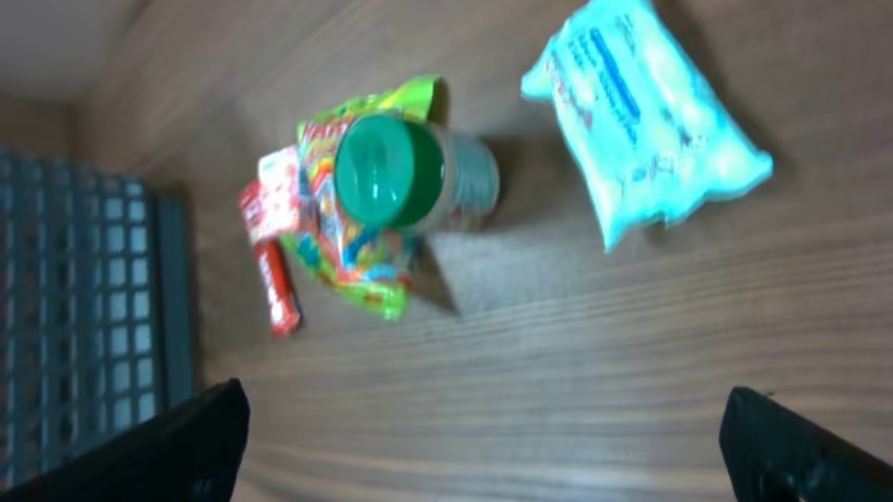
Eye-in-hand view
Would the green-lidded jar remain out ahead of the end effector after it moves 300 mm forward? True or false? false
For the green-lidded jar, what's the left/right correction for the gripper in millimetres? left: 36 mm
